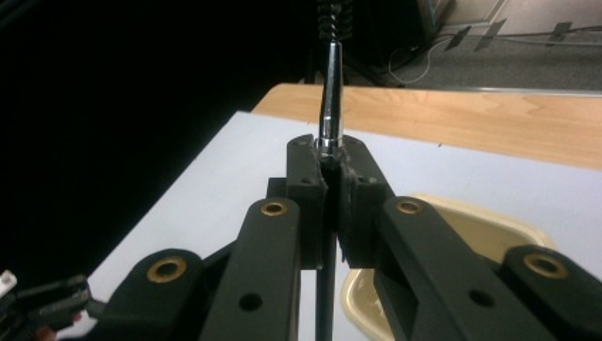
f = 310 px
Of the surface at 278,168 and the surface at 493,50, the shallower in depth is the surface at 278,168.
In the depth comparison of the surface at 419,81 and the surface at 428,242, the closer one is the surface at 428,242.
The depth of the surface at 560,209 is 9.3 inches.
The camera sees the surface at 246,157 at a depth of 19.3 inches.
